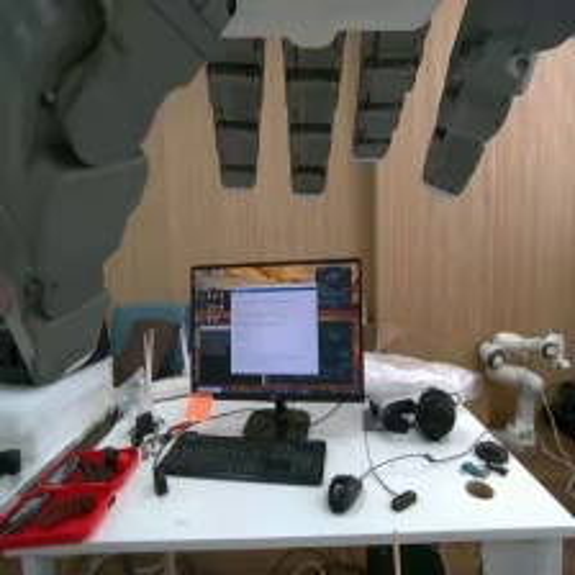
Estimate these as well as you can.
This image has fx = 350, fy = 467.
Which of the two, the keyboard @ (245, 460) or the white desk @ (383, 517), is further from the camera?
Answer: Farther: the keyboard
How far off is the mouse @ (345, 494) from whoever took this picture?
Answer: About 30.2 inches from the camera.
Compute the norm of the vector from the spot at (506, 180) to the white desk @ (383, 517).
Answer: About 95.2 inches.
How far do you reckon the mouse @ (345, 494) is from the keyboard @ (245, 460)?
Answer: Looks like 11.1 inches.
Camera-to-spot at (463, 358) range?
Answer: The camera is 98.3 inches from the spot at (463, 358).
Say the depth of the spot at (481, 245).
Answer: 97.0 inches from the camera.
